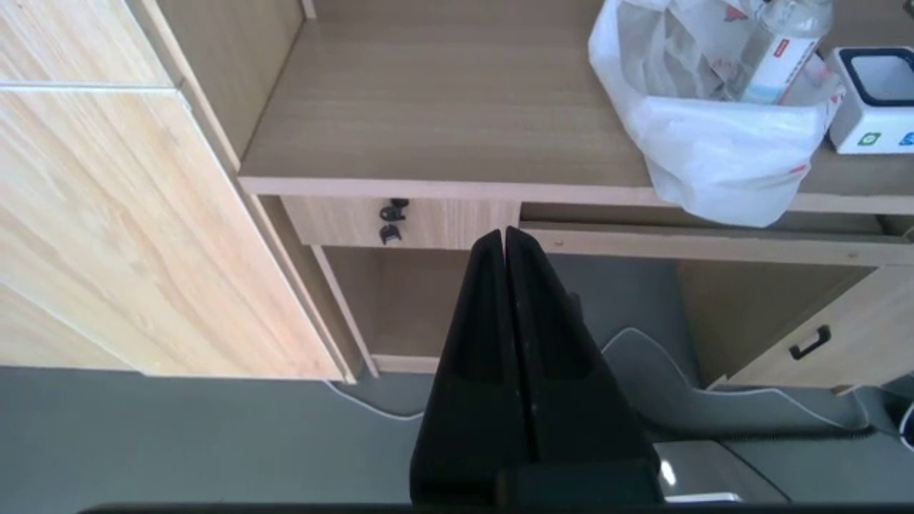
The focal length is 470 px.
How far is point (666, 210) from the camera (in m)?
0.562
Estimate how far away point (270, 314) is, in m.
0.748
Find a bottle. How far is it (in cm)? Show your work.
Location: (791, 29)
Edge pixels: (750, 35), (805, 61)
Size in pixels = sqrt((805 - 750)**2 + (61 - 35)**2) = 61 px
Real size ~ 5.0 cm
Depth = focal length * real size / size in pixels = 470 * 5.0 / 61 = 38.5 cm
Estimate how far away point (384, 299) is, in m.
1.050
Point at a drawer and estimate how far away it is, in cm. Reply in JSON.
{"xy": [337, 222], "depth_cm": 56.0}
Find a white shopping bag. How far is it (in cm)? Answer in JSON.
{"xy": [729, 150], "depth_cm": 41.7}
